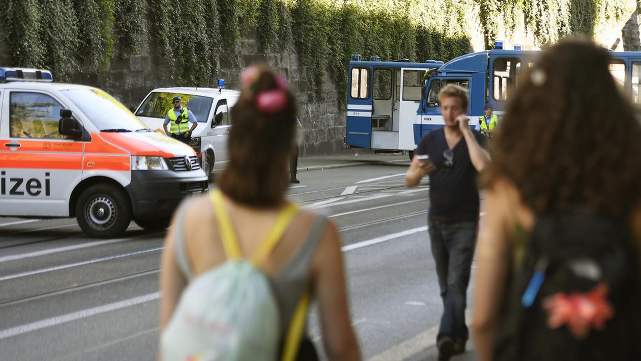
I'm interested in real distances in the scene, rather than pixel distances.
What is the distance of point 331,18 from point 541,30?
20080 millimetres

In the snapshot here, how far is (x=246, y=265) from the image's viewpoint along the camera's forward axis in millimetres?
2441

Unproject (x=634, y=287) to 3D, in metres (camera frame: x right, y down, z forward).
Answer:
(0.77, 0.26, 2.45)

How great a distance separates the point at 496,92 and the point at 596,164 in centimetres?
2462

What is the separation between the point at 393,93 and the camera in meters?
30.6

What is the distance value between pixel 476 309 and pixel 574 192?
0.41 meters

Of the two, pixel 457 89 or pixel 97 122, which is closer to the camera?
pixel 457 89

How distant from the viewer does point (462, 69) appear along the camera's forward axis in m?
27.1

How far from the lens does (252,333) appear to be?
7.71 ft

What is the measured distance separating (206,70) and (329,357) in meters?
25.2

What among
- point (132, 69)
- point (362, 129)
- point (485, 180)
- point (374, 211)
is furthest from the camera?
point (362, 129)

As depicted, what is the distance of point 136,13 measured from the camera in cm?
2453

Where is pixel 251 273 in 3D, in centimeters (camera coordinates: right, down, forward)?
(-17, 22, 241)

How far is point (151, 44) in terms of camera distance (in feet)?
84.3

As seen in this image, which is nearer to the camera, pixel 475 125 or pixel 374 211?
pixel 374 211

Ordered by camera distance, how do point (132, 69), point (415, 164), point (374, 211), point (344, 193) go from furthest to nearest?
point (132, 69) → point (344, 193) → point (374, 211) → point (415, 164)

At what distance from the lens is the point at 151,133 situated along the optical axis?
42.1ft

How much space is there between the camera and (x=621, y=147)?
98.2 inches

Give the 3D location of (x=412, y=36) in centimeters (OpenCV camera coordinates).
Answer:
(365, -570, 3950)

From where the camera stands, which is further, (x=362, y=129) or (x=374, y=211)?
(x=362, y=129)

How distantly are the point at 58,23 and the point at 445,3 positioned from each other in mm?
23879

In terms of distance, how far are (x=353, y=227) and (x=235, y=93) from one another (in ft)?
30.6

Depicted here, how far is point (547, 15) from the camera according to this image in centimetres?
5156
